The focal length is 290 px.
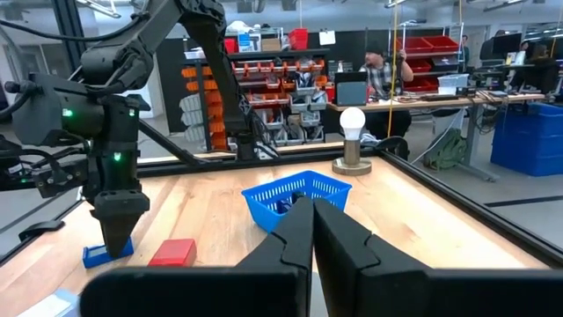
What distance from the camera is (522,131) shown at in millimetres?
2451

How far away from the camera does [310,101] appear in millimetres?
2202

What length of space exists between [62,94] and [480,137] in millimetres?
3879

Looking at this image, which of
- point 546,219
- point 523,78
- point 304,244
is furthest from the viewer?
point 523,78

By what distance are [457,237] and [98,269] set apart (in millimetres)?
504

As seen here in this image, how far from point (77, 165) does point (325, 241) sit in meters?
0.372

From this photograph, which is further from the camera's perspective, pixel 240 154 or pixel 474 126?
pixel 474 126

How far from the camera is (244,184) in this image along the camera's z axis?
0.646 meters

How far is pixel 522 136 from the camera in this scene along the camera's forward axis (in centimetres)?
245.7

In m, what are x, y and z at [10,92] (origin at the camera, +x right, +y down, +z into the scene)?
(-0.290, -0.071, 0.302)

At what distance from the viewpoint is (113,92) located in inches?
13.54

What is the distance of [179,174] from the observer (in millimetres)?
736

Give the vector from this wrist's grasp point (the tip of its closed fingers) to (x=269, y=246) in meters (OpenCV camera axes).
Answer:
(-0.014, 0.002, -0.042)

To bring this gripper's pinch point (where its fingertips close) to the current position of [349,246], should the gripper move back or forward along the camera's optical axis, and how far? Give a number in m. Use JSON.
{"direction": "back", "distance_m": 0.043}

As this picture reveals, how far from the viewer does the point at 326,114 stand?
2470mm

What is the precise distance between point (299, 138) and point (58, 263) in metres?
1.987

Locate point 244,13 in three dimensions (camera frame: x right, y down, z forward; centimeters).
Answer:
(-54.1, -209.0, 406.0)

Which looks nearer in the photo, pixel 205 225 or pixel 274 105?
pixel 205 225

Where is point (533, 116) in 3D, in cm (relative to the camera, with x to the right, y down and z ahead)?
(208.4, -35.9, 234.9)

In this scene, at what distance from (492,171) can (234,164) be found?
2722 millimetres

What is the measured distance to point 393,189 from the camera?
573 mm

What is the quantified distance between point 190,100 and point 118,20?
103.62 inches

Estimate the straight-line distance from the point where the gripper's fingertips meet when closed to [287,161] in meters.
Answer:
0.654

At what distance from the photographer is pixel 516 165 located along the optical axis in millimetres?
2540

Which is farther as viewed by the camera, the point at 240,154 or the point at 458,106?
the point at 458,106

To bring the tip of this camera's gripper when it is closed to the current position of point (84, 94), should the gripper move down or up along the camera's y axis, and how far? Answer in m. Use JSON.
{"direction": "up", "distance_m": 0.094}

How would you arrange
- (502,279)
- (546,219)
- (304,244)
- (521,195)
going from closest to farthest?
(502,279), (304,244), (546,219), (521,195)
